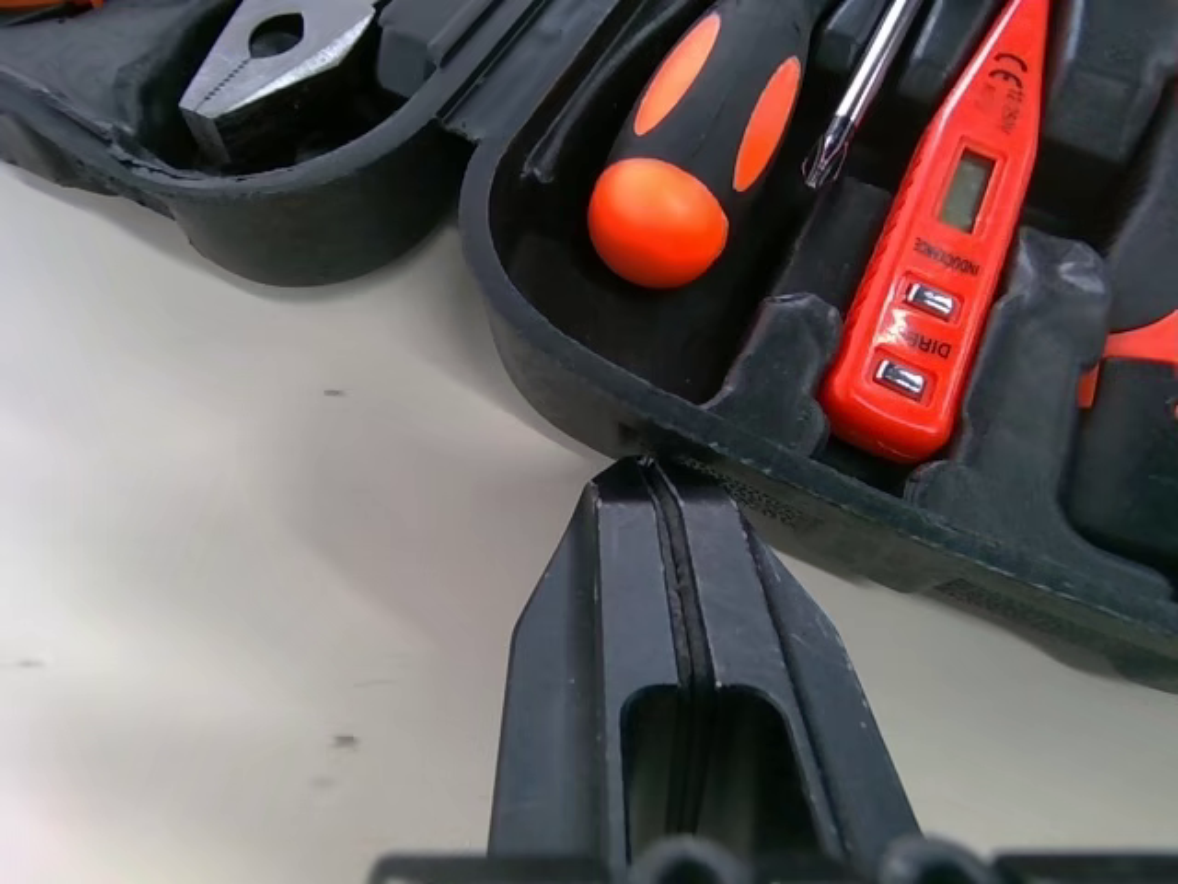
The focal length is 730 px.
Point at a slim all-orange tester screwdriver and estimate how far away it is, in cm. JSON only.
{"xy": [893, 391], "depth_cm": 10.1}
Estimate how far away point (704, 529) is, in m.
0.073
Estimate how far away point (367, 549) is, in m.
0.103
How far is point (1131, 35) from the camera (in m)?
0.119
